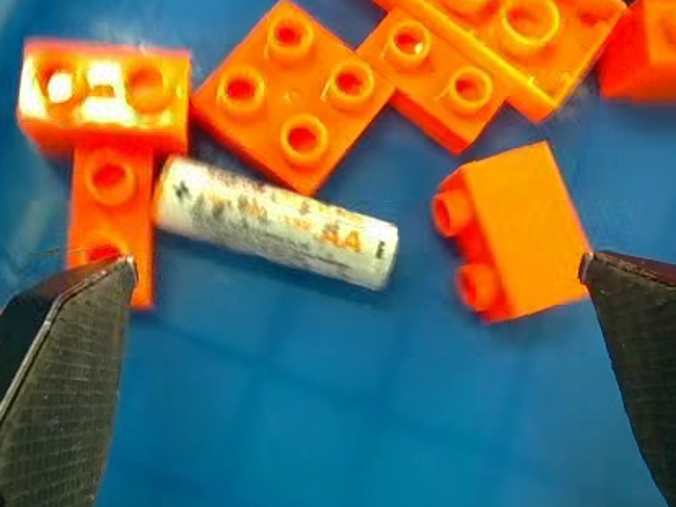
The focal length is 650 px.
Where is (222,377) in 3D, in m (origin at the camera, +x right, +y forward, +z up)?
(-0.022, 0.123, -0.024)

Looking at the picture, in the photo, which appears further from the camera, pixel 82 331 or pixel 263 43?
pixel 263 43

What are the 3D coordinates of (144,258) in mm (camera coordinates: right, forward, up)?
(-37, 120, -1)

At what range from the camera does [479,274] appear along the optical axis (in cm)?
13.2

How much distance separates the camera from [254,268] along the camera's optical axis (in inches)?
5.07

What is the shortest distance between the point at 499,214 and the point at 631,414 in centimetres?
4.8

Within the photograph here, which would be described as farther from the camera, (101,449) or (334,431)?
(334,431)

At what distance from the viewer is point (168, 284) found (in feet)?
0.409

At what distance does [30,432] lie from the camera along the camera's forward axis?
6.2 centimetres

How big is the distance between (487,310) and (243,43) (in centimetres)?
7.4

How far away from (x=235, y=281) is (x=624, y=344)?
0.068m

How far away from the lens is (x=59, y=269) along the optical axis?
0.400 ft

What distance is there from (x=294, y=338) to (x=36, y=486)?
0.069 metres

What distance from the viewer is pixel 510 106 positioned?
0.148m

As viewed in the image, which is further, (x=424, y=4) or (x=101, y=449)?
(x=424, y=4)

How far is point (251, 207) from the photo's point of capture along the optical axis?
12.2 centimetres

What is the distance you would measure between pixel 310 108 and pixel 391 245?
3.3cm

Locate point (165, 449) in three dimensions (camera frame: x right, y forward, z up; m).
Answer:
(-0.032, 0.118, -0.036)

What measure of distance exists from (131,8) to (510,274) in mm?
96

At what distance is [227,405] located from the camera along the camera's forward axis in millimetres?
122

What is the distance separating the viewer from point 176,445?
119mm
